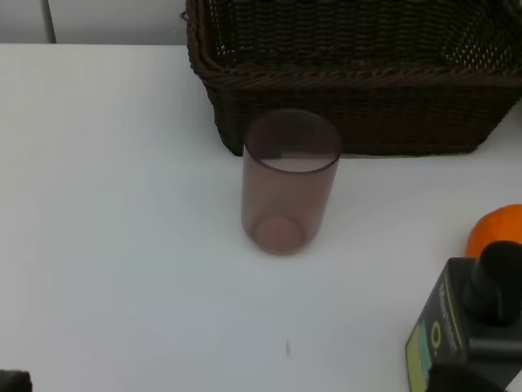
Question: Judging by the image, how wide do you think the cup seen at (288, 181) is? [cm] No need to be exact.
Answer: Somewhere near 6 cm.

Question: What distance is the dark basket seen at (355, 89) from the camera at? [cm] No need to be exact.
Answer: Approximately 47 cm.

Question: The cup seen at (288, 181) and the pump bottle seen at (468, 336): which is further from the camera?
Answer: The cup is farther.

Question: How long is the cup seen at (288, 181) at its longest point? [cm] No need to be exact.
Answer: Roughly 11 cm at its longest.

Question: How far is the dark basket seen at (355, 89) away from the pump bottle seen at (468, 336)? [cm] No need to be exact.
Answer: I'd say 23 cm.

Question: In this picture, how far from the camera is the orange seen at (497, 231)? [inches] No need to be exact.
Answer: Maybe 17 in.

